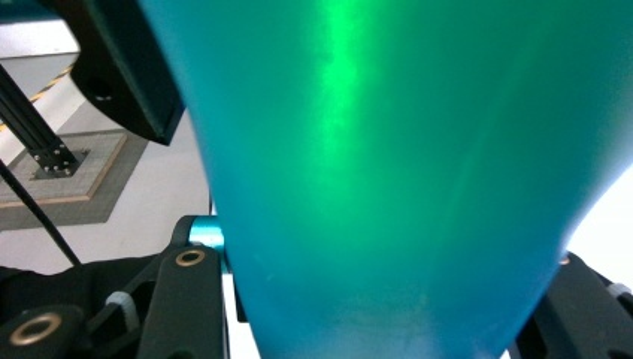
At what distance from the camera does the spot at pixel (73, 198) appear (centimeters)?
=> 135.3
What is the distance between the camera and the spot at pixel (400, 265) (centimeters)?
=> 5.0
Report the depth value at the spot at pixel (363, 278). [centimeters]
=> 5.2
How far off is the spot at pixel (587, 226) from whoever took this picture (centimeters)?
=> 25.1
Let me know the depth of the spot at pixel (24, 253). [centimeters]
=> 117.7
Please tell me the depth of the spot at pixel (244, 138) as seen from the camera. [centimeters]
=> 4.5
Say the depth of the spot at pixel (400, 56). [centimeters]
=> 3.5
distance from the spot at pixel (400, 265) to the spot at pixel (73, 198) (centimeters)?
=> 166.2
